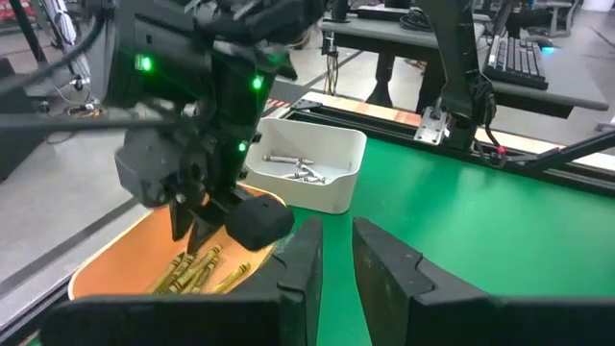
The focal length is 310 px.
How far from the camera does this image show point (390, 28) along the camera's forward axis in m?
0.951

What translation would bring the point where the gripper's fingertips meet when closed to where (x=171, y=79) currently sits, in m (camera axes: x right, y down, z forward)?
(-0.108, -0.087, 0.108)

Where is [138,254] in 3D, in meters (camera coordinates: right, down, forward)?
(-0.196, 0.090, 0.354)

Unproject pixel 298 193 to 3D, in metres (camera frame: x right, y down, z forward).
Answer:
(-0.018, 0.027, 0.469)

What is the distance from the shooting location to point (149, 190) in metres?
0.226

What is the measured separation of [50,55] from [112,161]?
1906 mm

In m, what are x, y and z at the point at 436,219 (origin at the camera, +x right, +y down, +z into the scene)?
(0.196, 0.068, 0.481)

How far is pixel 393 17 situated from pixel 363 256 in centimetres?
111.9

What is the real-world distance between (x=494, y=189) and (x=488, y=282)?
0.218m

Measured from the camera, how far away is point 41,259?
139.2 cm

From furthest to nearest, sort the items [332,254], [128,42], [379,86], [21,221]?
[379,86] → [21,221] → [332,254] → [128,42]

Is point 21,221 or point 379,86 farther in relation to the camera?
point 379,86

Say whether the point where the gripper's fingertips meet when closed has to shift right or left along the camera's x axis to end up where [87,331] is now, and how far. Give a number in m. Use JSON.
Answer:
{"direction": "left", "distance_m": 0.036}

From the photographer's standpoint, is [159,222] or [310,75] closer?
[159,222]

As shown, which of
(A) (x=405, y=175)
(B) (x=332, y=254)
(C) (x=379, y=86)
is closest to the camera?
(B) (x=332, y=254)

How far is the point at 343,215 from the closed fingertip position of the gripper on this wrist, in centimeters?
37.7

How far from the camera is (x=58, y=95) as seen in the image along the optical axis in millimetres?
2634

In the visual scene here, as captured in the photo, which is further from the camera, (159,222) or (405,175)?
(405,175)

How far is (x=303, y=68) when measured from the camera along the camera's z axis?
360.1cm

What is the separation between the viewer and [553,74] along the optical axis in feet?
2.907

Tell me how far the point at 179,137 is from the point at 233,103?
0.167ft

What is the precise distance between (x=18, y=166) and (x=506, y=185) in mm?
2603

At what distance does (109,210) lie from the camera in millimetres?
1670

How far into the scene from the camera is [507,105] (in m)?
0.829

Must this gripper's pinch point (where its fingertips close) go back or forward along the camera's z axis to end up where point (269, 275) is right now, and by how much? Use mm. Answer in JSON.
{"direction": "back", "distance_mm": 45}

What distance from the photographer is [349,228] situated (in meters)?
0.460

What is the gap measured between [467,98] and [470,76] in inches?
1.66
